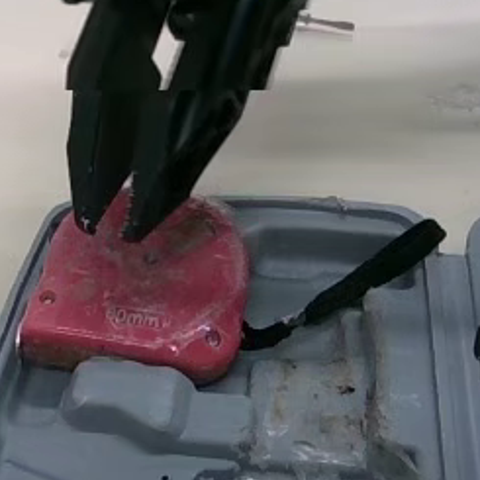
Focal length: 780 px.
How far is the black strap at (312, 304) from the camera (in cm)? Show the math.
Real span ≈ 6.6 cm
Opposite edges: (241, 346), (443, 230)
Apparent span = √((443 - 241)² + (346 - 230)²) = 233 px
Depth = focal length × real span / apparent span = 780 × 6.6 / 233 = 22.1 cm
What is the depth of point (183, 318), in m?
0.215
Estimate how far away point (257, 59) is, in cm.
19.5
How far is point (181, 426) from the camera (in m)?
0.199
